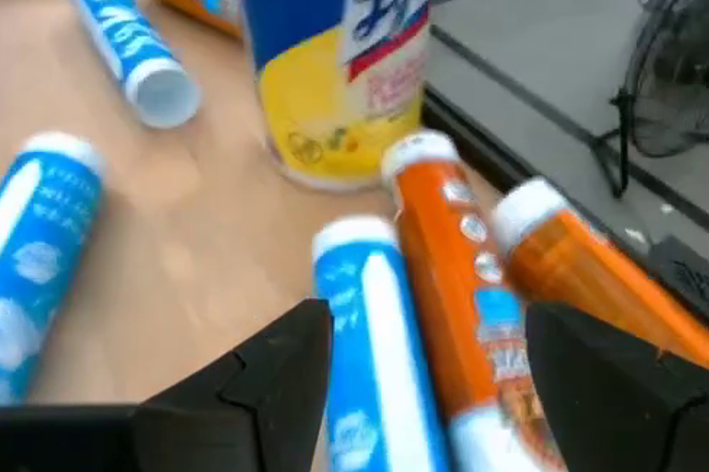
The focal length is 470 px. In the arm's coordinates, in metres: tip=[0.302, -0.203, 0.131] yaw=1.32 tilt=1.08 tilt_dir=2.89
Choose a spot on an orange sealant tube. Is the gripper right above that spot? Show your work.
Orange sealant tube: at (457, 293)
Where the gripper would land: (409, 427)
Gap right in the picture ~ 0.023 m
Gap up in the picture ~ 0.059 m
Picture right, in the arm's axes = (cos(yaw), sin(yaw)) = (cos(1.32), sin(1.32)) = (0.248, 0.969)
Picture up, in the arm's axes = (-sin(yaw), cos(yaw)) = (-0.969, 0.248)
Move = gap right * picture right + gap up * picture up = 0.023 * (0.248, 0.969) + 0.059 * (-0.969, 0.248) = (-0.051, 0.037) m
Target = tip + move = (0.302, -0.203) + (-0.051, 0.037) = (0.251, -0.166) m
Distance to move = sqrt((-0.051)**2 + 0.037**2) = 0.063 m
Lined up (within 0.02 m)? 0.063 >= 0.02, so no
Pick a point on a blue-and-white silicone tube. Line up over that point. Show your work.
Blue-and-white silicone tube: at (379, 346)
Where the gripper would land: (409, 427)
Gap right in the picture ~ -0.011 m
Gap up in the picture ~ 0.032 m
Picture right, in the arm's axes = (cos(yaw), sin(yaw)) = (cos(1.32), sin(1.32)) = (0.248, 0.969)
Picture up, in the arm's axes = (-sin(yaw), cos(yaw)) = (-0.969, 0.248)
Move = gap right * picture right + gap up * picture up = -0.011 * (0.248, 0.969) + 0.032 * (-0.969, 0.248) = (-0.034, -0.003) m
Target = tip + move = (0.302, -0.203) + (-0.034, -0.003) = (0.268, -0.206) m
Distance to move = sqrt((-0.034)**2 + (-0.003)**2) = 0.034 m
Lined up to begin with (within 0.02 m)? 0.034 >= 0.02, so no
